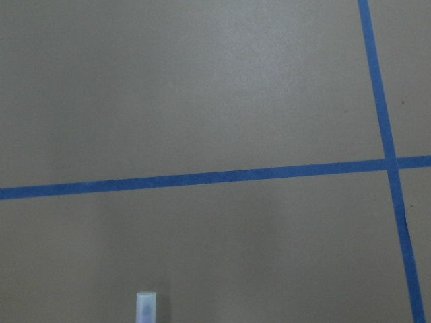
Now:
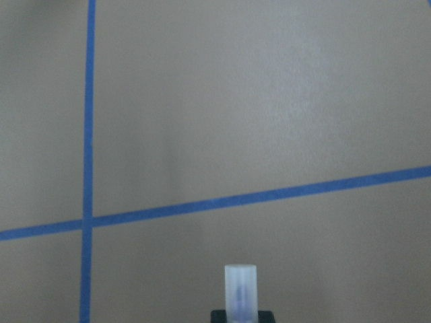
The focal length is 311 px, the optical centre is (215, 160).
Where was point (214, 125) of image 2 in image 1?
[100, 98]
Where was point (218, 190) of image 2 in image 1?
[96, 173]
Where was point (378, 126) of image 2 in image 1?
[272, 117]
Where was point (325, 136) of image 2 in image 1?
[217, 123]
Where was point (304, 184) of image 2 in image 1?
[187, 174]
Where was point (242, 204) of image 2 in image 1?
[120, 191]
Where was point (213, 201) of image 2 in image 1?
[89, 185]
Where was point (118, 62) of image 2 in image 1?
out of view
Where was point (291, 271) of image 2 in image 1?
[160, 262]
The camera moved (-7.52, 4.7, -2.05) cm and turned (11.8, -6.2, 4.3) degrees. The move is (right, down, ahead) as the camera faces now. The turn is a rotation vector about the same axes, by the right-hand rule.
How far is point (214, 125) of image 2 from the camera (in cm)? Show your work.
In image 1: (100, 98)
Lens distortion: small
Without the rotation = (100, 98) rotated by (-11.8, 6.2, -4.3) degrees = (137, 171)
Parallax in x = 137 - 214 = -77 px
Pixels from centre = 137 - 215 = -78 px
Depth = (focal length · move right - pixels from centre · move ahead) / parallax = (311 · (-7.52) - (-78) · (-2.05)) / (-77) = (-2338.72 - 159.9) / (-77) = -2498.62 / (-77) = 32.4 cm
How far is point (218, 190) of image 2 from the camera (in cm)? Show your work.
In image 1: (96, 173)
Lens distortion: small
Without the rotation = (96, 173) rotated by (-11.8, 6.2, -4.3) degrees = (134, 245)
Parallax in x = 134 - 218 = -84 px
Pixels from centre = 134 - 215 = -81 px
Depth = (focal length · move right - pixels from centre · move ahead) / parallax = (311 · (-7.52) - (-81) · (-2.05)) / (-84) = (-2338.72 - 166.05) / (-84) = -2504.77 / (-84) = 29.8 cm
